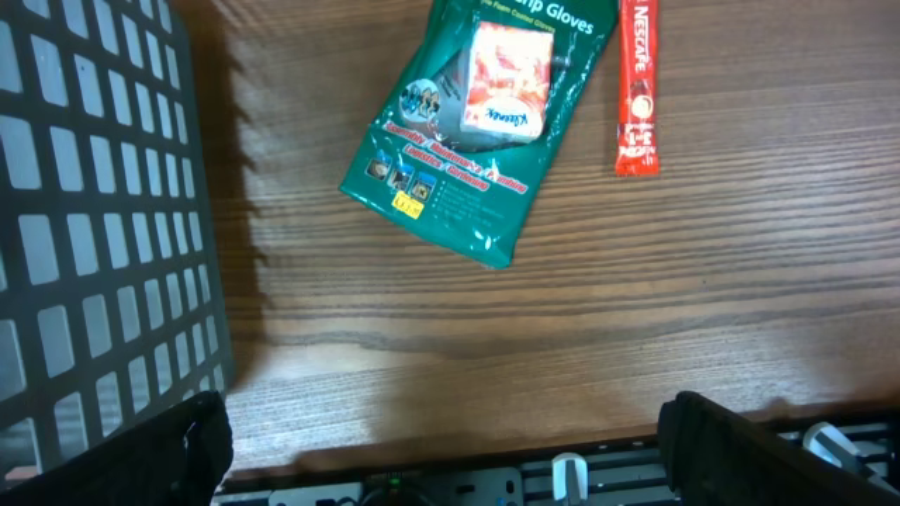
Q: Suppose the picture is reflected across a vertical line. Would the packet at (636, 160) then sit to the left or right of the green package?
A) left B) right
A: A
Q: If the photo is flipped horizontally, on which side of the packet at (636, 160) would the green package appear: left or right?
A) right B) left
A: A
